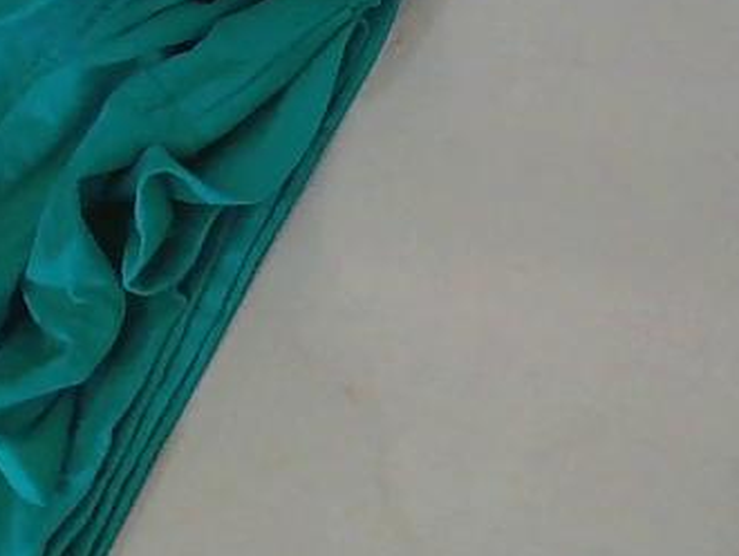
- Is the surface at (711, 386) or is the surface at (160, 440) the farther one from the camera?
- the surface at (160, 440)
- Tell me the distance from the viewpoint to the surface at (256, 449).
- roughly 22.9 centimetres
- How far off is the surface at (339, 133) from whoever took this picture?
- roughly 24.7 centimetres
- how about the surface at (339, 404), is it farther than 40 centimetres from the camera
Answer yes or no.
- no
